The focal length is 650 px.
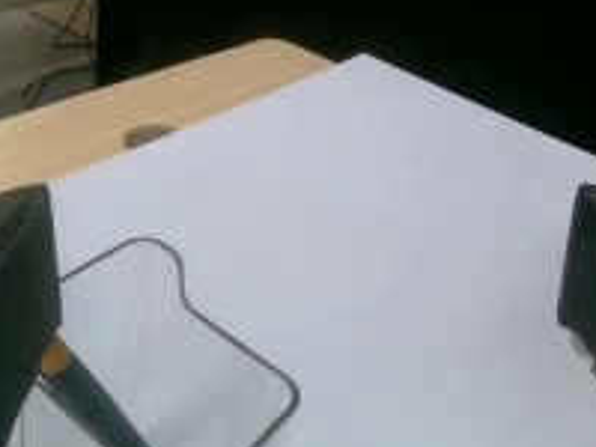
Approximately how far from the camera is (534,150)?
0.517 m

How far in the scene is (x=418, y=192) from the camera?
0.428m

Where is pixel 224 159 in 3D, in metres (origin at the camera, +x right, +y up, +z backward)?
(-0.047, 0.041, -0.409)

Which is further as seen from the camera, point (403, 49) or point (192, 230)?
point (403, 49)

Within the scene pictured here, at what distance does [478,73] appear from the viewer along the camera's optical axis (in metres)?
1.238

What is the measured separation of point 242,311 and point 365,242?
96 mm

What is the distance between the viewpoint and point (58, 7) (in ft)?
6.089

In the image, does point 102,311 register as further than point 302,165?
No

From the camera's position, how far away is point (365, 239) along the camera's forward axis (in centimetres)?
37.3

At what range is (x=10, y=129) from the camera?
420 millimetres

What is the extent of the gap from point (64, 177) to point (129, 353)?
194 mm

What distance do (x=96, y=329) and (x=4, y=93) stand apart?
182.7cm

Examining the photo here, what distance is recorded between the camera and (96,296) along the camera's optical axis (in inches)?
6.76

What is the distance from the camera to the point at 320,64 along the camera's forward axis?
62.4 cm

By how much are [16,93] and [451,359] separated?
1.775 m

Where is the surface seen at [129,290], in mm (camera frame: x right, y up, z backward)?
(-47, -19, -180)

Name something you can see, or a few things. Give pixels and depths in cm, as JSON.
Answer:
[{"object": "pencil", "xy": [108, 427], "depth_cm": 15.7}]
